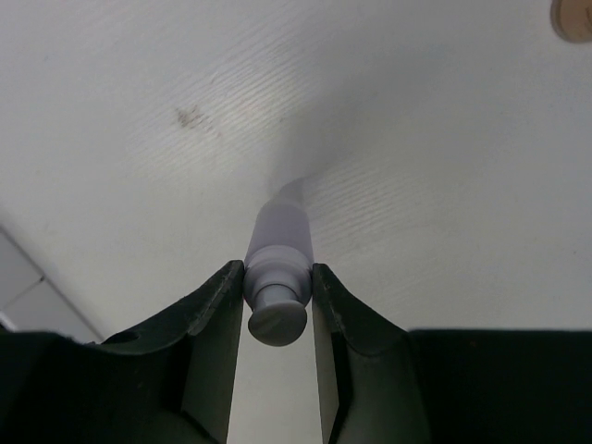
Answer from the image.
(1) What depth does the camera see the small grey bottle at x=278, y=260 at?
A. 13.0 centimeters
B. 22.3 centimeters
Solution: A.
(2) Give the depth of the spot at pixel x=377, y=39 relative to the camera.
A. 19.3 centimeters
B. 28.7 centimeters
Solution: A.
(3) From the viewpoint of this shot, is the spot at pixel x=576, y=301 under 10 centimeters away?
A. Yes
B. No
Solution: B.
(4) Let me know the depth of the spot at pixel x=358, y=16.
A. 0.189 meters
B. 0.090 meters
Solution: A.
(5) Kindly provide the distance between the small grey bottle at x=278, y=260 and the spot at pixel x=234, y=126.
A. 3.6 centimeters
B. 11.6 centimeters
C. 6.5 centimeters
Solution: B.
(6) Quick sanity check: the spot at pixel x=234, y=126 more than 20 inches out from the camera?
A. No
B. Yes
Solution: A.
